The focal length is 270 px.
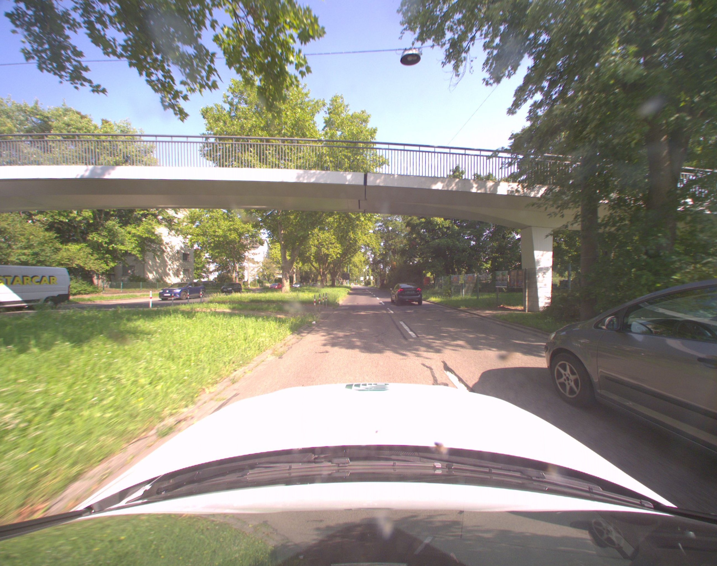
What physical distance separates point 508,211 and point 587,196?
5.02 metres

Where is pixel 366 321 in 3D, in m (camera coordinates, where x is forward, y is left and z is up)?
(10.49, -0.13, -1.56)

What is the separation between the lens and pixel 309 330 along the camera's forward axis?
8.75 meters

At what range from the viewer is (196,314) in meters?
8.68

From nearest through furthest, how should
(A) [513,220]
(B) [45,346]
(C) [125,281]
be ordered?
(B) [45,346] < (A) [513,220] < (C) [125,281]

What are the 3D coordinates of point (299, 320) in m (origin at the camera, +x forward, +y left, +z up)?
(10.12, 2.41, -1.46)

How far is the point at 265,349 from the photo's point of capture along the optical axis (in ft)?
19.2

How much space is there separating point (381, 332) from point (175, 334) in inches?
208

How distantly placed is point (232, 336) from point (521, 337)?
23.6ft

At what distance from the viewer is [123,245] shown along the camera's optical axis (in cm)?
2728

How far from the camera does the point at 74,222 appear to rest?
2558 cm

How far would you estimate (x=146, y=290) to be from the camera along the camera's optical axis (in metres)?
32.6

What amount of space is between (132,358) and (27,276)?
18465 millimetres

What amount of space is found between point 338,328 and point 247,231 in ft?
117

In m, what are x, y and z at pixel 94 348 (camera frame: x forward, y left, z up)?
(4.13, 4.15, -1.03)

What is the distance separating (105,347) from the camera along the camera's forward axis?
419 cm

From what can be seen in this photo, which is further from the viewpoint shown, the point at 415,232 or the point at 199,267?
the point at 199,267

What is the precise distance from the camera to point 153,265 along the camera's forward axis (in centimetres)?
3948

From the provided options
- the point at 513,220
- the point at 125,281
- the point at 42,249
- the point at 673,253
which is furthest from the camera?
the point at 125,281

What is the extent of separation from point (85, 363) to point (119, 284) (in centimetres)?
4579

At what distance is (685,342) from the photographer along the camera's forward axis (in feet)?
6.86

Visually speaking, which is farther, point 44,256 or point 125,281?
point 125,281

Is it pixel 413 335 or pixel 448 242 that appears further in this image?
pixel 448 242
